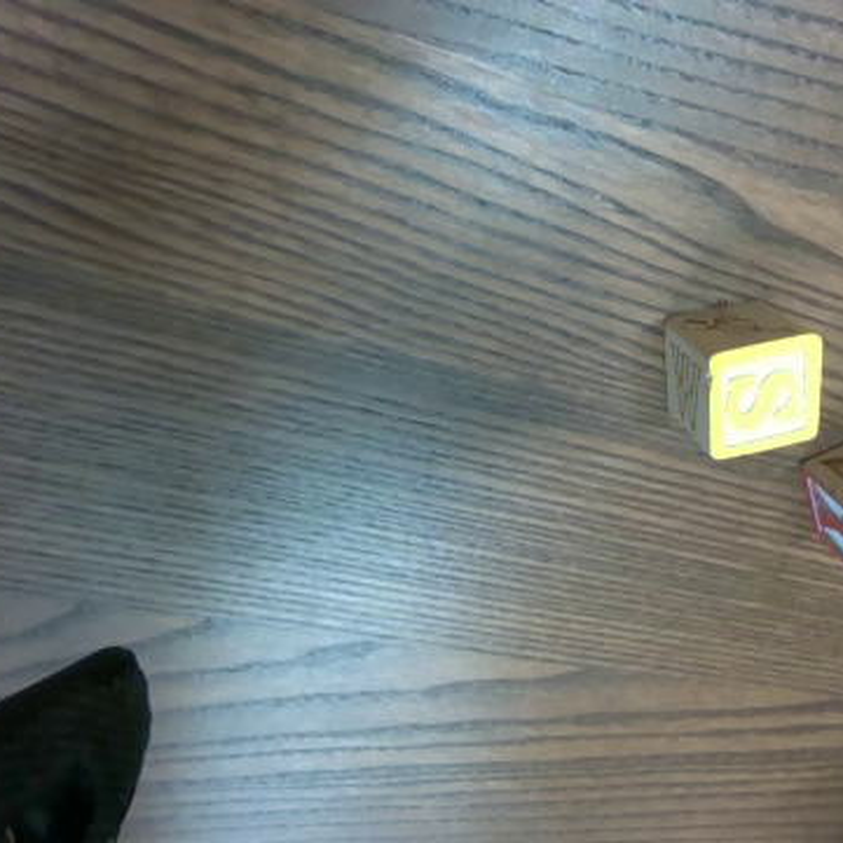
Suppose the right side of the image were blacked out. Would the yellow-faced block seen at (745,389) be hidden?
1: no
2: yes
2
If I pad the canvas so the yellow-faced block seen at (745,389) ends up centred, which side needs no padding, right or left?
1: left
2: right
1
